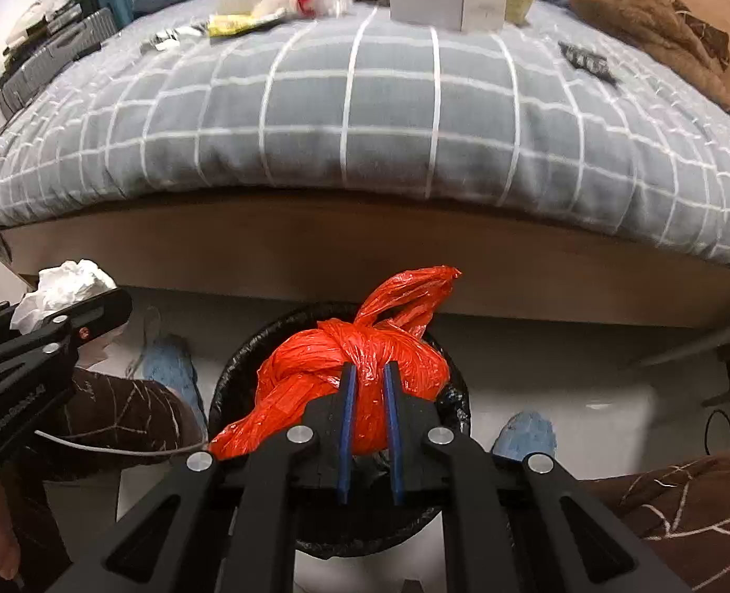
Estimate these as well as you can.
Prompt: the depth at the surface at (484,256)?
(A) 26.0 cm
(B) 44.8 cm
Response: A

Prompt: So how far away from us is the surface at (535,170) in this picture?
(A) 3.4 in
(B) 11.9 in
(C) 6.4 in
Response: C

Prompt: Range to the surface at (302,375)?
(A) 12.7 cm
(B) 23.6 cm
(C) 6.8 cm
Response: A

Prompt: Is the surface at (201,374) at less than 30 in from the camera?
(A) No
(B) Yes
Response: B

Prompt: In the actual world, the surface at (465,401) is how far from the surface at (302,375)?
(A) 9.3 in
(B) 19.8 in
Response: A

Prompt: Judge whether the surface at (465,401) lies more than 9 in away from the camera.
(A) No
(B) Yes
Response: B

